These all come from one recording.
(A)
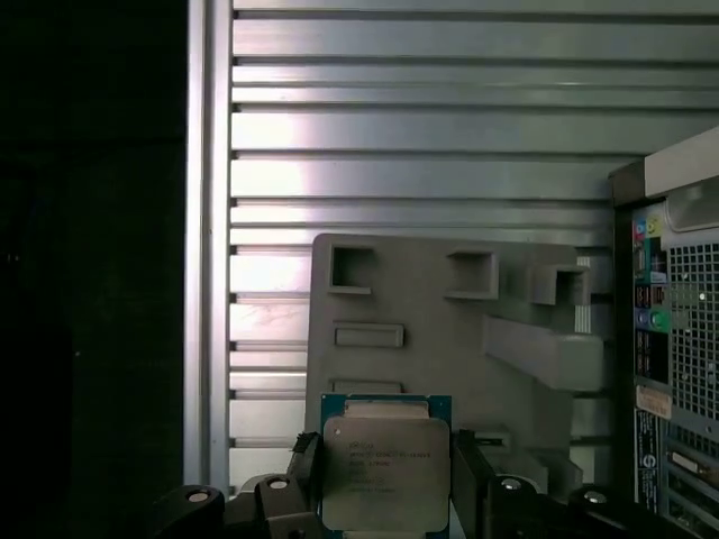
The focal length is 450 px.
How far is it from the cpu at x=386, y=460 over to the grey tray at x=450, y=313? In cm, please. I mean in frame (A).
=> ~22.8cm
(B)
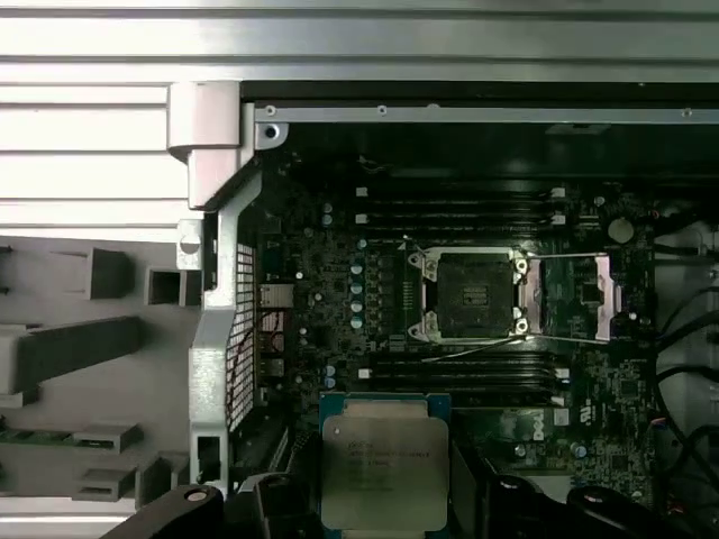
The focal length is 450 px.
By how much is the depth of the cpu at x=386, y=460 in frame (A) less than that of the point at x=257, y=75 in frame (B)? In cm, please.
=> 22.2cm
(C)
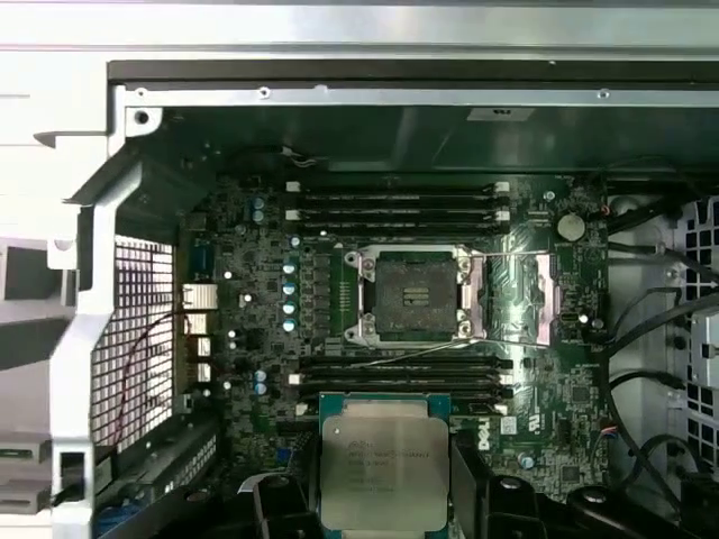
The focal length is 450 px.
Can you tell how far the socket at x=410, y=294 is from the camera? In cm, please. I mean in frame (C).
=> ~32.5cm
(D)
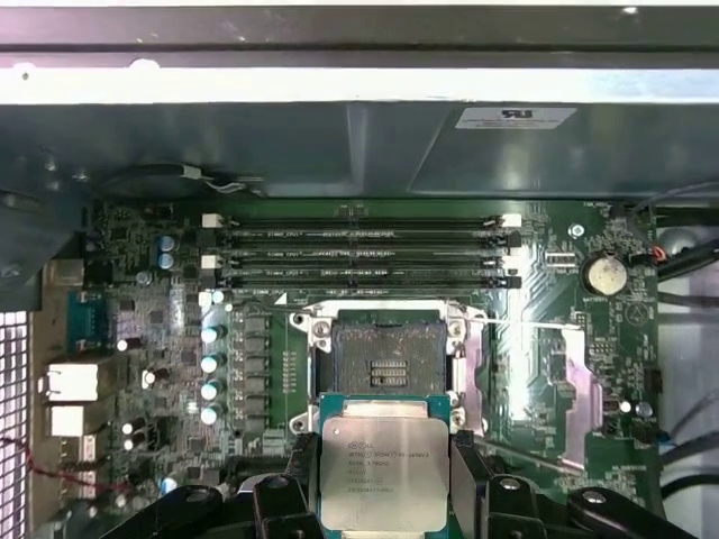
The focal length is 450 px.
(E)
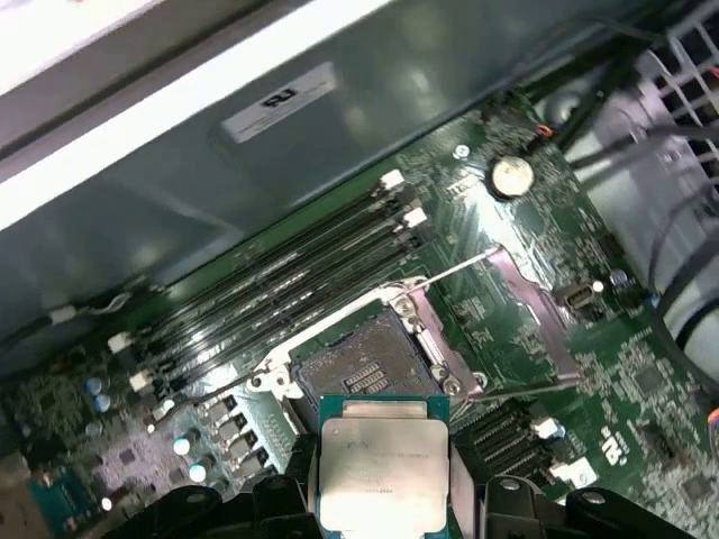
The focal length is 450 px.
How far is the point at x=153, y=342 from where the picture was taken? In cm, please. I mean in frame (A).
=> ~118.2cm
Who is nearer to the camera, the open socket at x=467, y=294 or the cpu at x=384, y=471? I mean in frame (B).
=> The cpu
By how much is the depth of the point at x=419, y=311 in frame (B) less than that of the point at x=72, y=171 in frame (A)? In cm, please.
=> 84.4cm
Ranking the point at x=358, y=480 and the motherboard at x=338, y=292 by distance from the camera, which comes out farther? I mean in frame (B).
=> The motherboard at x=338, y=292
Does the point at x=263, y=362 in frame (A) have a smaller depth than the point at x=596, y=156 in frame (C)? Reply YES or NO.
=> NO
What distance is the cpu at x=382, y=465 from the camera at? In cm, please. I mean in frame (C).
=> ~15.0cm
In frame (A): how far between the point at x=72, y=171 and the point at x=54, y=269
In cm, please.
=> ~27.0cm
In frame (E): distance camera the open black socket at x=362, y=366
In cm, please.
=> ~21.8cm
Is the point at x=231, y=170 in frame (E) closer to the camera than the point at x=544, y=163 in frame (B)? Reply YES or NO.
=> YES
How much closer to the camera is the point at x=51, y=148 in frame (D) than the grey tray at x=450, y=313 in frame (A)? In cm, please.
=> 21.5cm
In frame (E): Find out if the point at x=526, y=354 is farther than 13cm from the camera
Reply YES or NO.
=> YES
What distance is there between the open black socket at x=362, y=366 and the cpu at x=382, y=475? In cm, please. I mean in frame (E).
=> ~7.3cm
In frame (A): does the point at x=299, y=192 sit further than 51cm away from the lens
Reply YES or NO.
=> NO
